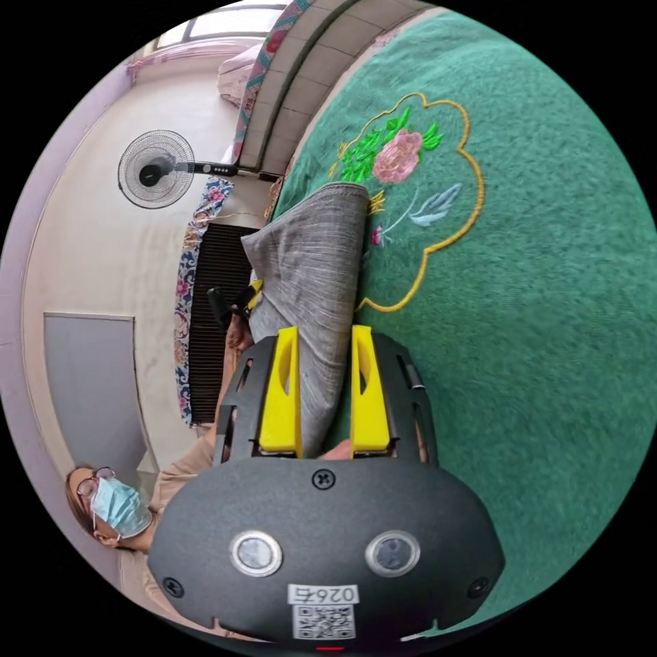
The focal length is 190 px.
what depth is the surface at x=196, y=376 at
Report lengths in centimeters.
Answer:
147.2
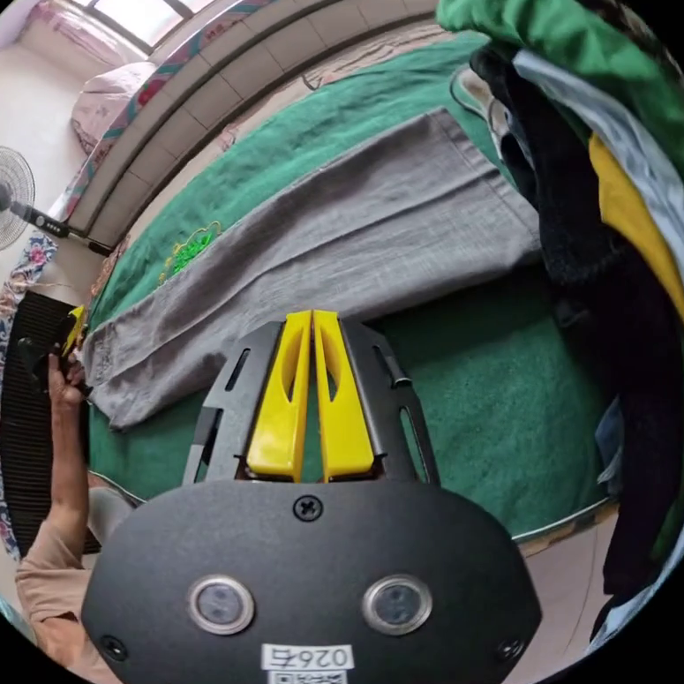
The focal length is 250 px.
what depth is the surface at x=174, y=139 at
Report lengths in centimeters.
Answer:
104.7
